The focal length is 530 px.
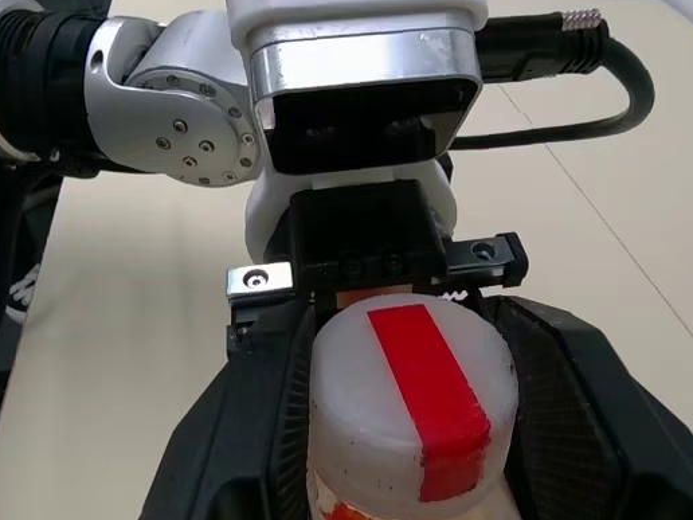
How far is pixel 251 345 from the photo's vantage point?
0.261ft

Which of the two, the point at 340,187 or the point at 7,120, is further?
the point at 7,120

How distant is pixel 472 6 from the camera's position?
0.091 m

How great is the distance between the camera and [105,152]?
219 mm

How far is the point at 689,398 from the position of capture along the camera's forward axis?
310 millimetres

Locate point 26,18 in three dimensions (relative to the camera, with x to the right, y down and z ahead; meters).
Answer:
(-0.130, -0.098, 0.214)

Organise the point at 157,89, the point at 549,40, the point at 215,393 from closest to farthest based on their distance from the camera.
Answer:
the point at 215,393, the point at 549,40, the point at 157,89

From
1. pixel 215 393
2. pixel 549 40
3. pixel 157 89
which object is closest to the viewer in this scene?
pixel 215 393

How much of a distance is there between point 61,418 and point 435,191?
0.715 feet

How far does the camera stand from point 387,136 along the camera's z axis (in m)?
0.110

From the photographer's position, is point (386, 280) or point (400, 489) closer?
point (400, 489)

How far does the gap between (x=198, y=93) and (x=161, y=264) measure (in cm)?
16.0

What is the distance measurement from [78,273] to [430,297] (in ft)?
0.914

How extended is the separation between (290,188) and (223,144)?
0.263ft

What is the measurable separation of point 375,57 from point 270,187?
0.204ft

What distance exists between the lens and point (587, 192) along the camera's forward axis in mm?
434

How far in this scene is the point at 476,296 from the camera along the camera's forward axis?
0.429ft

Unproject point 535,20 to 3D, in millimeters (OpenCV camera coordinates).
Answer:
(39, -50, 110)

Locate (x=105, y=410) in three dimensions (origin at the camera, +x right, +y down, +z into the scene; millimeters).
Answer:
(-119, 74, 262)

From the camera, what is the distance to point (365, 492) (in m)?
0.084

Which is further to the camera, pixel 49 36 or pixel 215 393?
pixel 49 36

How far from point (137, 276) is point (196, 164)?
13.0 centimetres

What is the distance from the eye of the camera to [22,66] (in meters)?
0.208
